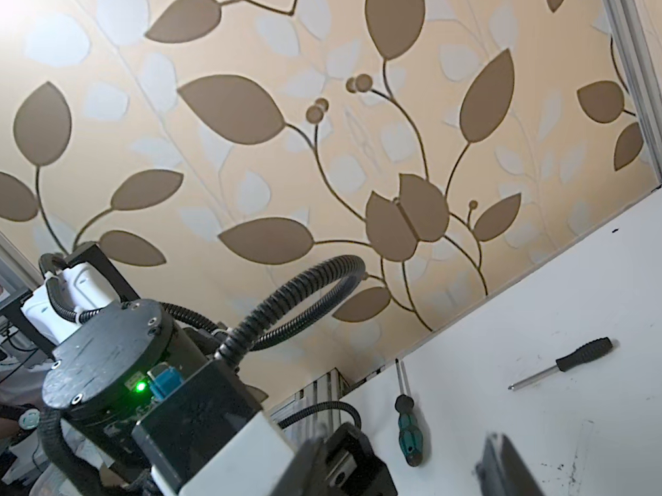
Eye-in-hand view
**How far is point (120, 167) to point (313, 76)? Measure in millimetres. Digits only.**
321

**Point (448, 49) — depth? Measure in millimetres. Digits only.**
667

**Looking at this photo, what's the depth of point (84, 228)? Measure in millimetres. Digits only.**
761

**How far is point (313, 76) from me, looking through this camera? Measure in millimetres. Digits only.**
679

**Estimate the distance from the camera to point (120, 167). Measure in millimetres. Digits only.**
726

**Say whether point (268, 59) is located less than 500 mm from the camera that shot this.**
No

